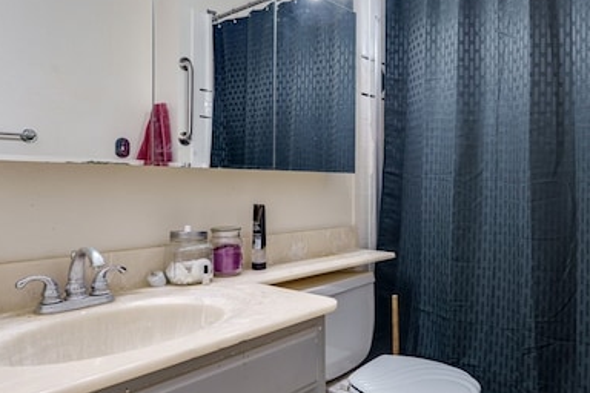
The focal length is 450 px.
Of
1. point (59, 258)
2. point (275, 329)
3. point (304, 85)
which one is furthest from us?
point (304, 85)

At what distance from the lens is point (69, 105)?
1.17 metres

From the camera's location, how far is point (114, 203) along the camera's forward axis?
1251 millimetres

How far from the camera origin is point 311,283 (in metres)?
1.56

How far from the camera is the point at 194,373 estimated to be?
0.83 meters

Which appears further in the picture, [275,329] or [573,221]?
[573,221]

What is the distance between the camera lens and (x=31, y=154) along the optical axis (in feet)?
3.62

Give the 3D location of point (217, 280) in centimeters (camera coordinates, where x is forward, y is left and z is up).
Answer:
(134, 21, -24)

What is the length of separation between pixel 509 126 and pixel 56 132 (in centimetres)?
142

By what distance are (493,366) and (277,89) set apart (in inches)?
51.6

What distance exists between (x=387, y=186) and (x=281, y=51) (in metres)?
0.75

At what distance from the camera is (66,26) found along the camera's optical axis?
1162 millimetres

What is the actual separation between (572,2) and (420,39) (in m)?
0.60

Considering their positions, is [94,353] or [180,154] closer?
[94,353]

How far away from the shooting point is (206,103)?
1.41 m

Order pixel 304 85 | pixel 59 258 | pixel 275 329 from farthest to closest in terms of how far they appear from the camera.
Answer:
pixel 304 85 → pixel 59 258 → pixel 275 329

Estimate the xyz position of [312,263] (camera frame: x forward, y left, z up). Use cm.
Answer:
(158, -7, -23)

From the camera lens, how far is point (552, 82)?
1.46 meters

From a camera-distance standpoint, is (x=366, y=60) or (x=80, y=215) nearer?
(x=80, y=215)

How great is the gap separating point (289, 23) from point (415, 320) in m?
1.30

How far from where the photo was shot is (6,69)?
108 centimetres

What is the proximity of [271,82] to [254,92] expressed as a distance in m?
0.09

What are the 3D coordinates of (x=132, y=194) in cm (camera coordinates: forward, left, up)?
(128, 43, 1)
